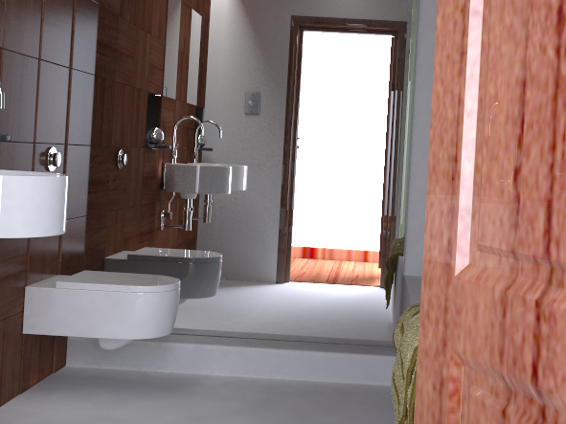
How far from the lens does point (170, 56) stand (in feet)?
12.6

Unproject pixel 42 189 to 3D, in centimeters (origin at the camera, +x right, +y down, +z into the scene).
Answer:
(-65, -7, 239)

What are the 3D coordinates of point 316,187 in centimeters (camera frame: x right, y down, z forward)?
(15, -11, 381)

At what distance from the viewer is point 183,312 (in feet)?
12.8

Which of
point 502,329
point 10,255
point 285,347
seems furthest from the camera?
point 285,347

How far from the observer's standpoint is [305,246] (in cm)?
384

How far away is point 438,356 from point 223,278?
2.85 metres

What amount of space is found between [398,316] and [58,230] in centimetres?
181

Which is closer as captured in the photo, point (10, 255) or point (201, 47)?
point (10, 255)

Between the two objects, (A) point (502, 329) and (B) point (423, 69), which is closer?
(A) point (502, 329)

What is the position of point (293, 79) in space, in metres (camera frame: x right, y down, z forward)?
(0.05, -0.59, 3.79)

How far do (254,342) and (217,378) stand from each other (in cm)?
24

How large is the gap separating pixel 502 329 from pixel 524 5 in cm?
36

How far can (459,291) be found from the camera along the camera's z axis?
40.5 inches

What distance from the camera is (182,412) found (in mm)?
3219

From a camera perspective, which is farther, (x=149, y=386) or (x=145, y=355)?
(x=145, y=355)

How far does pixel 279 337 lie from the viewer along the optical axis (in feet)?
12.7

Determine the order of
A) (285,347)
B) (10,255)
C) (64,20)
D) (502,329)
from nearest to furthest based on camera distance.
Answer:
(502,329), (10,255), (64,20), (285,347)

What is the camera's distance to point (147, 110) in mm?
3875

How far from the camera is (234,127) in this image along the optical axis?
3836mm

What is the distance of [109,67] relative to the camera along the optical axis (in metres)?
3.88

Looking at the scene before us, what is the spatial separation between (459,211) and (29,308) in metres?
2.60

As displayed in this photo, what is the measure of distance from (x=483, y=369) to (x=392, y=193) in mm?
2819
